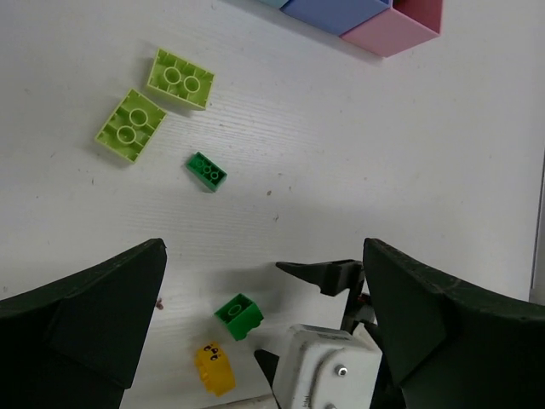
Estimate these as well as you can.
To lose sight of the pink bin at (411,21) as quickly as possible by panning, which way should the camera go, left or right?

Left

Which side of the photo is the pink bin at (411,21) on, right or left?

Right

